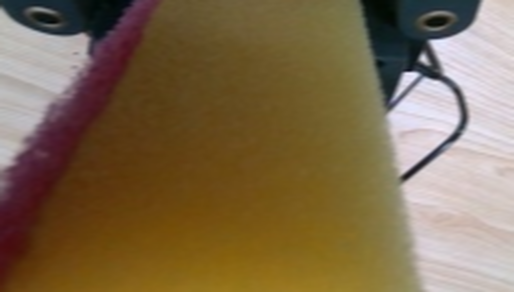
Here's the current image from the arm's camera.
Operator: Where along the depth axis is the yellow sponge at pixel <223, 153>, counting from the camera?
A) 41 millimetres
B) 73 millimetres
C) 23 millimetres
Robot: A
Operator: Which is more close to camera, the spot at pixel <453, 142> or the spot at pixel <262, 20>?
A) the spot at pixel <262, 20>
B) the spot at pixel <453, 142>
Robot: A
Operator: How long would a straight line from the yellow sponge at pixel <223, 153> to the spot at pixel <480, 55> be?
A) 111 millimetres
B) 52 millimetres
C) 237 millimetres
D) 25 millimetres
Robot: C
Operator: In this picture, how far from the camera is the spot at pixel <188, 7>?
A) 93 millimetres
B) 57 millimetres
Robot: B
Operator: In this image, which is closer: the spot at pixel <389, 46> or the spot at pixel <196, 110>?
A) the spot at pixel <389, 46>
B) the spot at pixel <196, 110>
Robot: B
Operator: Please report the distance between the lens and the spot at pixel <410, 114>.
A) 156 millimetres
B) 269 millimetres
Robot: B
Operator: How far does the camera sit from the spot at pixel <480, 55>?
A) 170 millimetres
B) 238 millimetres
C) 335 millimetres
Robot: B
